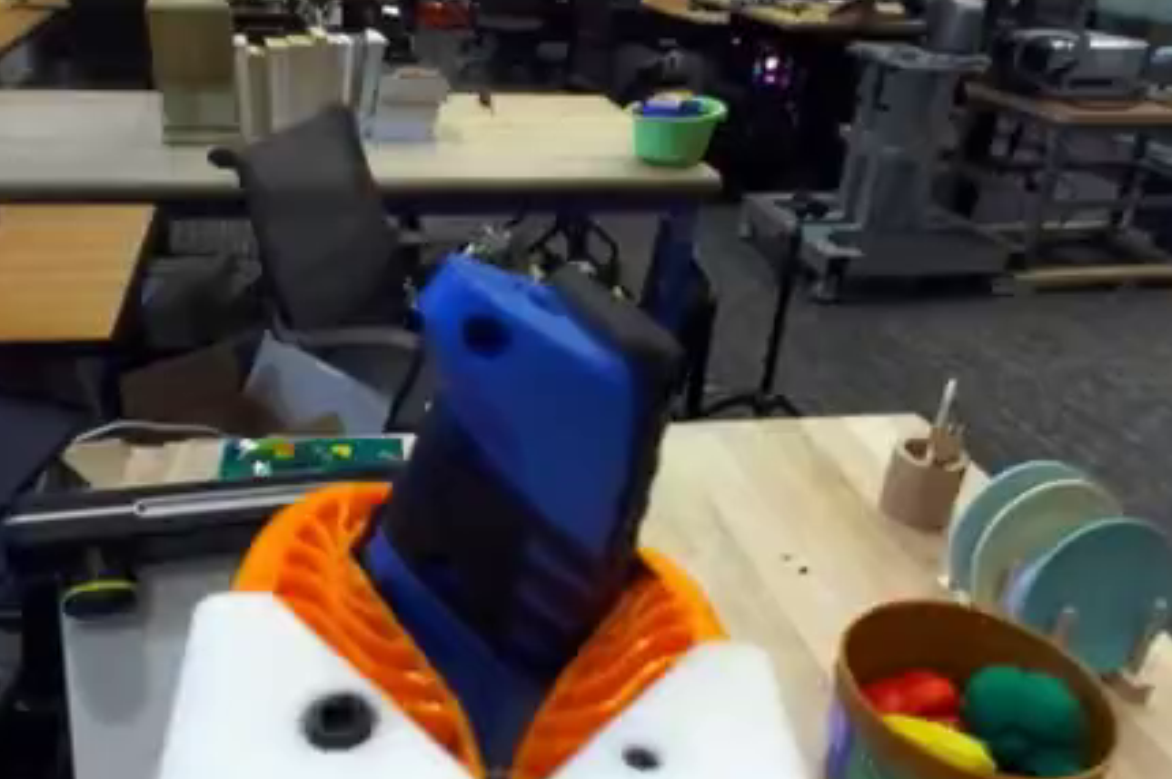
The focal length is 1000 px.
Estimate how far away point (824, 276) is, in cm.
374.6
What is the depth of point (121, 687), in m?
0.276
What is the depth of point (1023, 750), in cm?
50.6
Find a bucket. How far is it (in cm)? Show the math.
Position in the image: (671, 140)
Endpoints: (634, 138), (715, 128)
Size in pixels = sqrt((715 - 634)^2 + (138 - 128)^2) = 82 px
True size: about 18.5 cm
Distance from the camera = focal length * true size / size in pixels = 1000 * 18.5 / 82 = 225.6 cm
